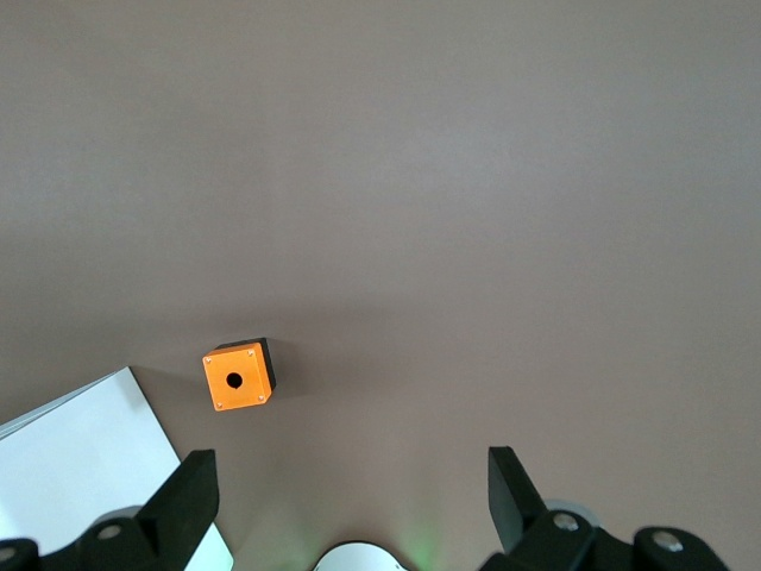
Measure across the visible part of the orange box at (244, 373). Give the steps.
True size ≈ 8.4 cm
Edges: (208, 381), (271, 368)
Apparent size = sqrt((271 - 208)^2 + (381 - 368)^2) = 64 px
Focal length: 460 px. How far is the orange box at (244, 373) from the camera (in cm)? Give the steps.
Distance = focal length * true size / apparent size = 460 * 8.4 / 64 = 60.4 cm
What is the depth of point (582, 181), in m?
0.633
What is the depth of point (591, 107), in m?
0.618
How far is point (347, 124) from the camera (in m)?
0.626
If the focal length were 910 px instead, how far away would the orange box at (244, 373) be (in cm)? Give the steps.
Distance = focal length * true size / apparent size = 910 * 8.4 / 64 = 119.4 cm
